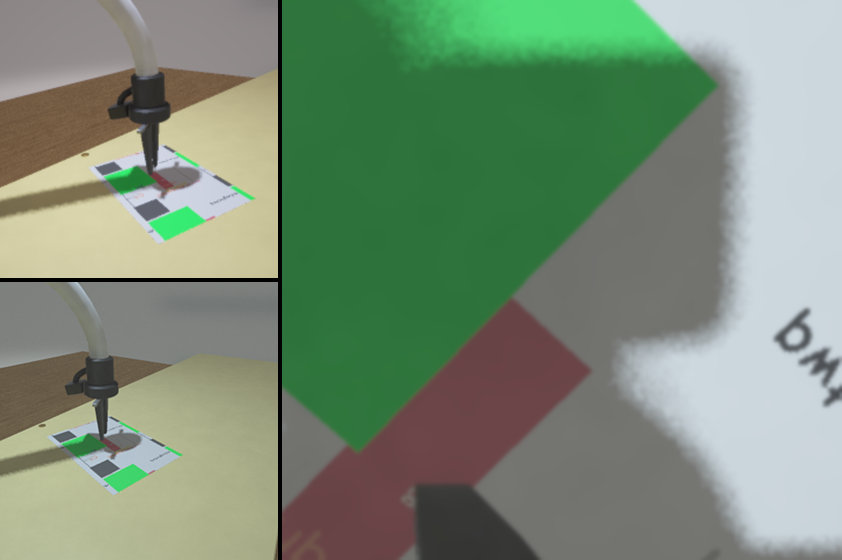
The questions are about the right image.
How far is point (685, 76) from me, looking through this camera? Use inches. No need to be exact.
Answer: 5 in
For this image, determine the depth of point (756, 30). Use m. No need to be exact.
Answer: 0.14 m
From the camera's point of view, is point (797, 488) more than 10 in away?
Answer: No
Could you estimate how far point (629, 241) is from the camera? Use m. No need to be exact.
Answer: 0.14 m
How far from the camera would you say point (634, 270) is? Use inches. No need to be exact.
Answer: 6 in
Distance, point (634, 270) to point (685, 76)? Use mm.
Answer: 33 mm
